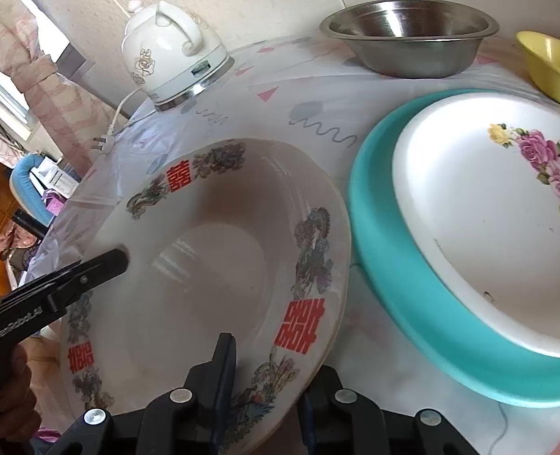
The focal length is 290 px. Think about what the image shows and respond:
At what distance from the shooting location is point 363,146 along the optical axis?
167 mm

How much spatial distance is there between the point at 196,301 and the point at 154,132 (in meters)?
0.303

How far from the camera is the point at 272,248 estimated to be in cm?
14.7

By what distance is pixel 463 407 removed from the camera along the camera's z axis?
0.256ft

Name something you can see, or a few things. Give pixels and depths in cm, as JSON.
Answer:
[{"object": "teal plate", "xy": [407, 313], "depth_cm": 10.3}, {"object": "dish", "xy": [212, 276], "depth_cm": 16.0}, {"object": "steel bowl", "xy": [407, 45], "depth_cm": 16.4}, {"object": "white rose plate", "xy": [499, 244], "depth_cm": 10.4}]

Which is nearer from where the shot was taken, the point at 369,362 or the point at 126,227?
the point at 369,362

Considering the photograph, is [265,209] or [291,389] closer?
[291,389]

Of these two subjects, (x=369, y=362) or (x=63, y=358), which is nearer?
(x=369, y=362)

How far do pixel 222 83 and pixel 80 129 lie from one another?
375 mm

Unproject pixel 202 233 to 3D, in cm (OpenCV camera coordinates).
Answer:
(-5.1, 0.3, 18.3)

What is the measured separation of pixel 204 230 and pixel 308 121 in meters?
0.121

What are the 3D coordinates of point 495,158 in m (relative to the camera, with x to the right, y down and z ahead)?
(0.123, -0.044, 0.126)

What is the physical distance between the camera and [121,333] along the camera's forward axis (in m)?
0.155

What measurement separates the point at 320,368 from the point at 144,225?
163 millimetres

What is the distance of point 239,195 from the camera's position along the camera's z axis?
171 millimetres

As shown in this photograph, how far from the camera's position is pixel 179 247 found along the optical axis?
0.605 feet

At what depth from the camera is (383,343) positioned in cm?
10.8

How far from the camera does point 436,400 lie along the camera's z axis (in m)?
0.085
